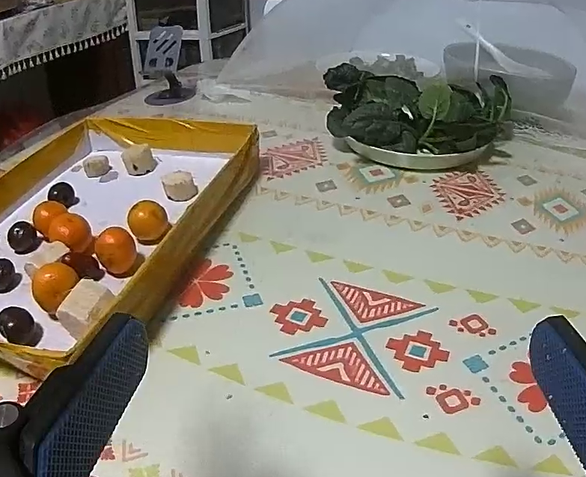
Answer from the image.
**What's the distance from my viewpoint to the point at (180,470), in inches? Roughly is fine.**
8 inches

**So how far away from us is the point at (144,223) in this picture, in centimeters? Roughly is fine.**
34 centimeters

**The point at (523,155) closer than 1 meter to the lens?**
yes

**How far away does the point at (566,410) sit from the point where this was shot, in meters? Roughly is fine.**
0.08 meters

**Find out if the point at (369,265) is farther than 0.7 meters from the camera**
no

